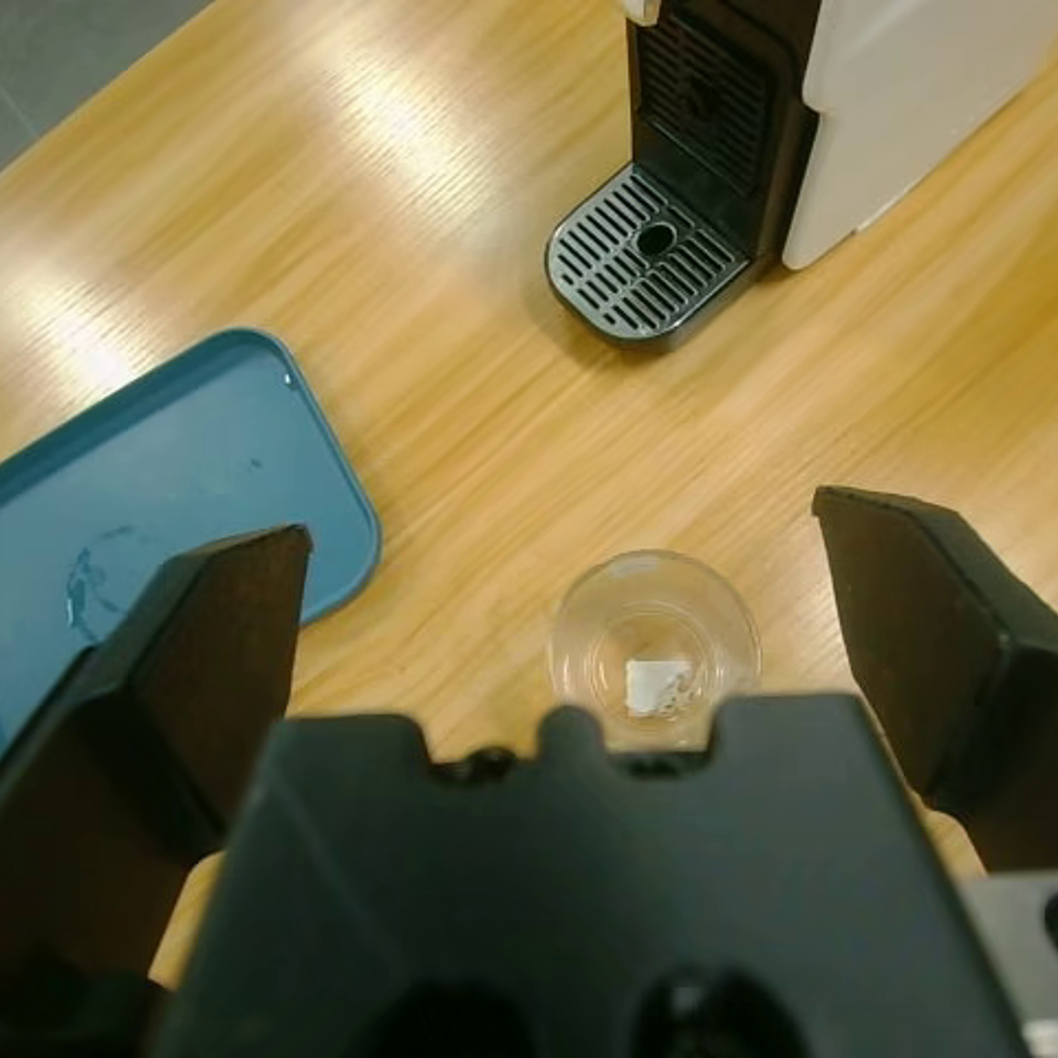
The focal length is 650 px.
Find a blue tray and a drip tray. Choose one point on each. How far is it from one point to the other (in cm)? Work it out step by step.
Blue tray: pixel (214, 446), depth: about 34.9 cm
Drip tray: pixel (635, 263), depth: about 31.5 cm
Offset in the image plane: about 23.6 cm
Depth offset = 34.9 - 31.5 = 3.4 cm
Straight-line distance = sqrt(offset in the image plane^2 + depth offset^2) = sqrt(23.6^2 + 3.4^2) = 23.8 cm
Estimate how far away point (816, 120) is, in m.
0.244
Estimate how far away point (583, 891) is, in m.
0.044
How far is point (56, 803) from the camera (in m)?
0.066
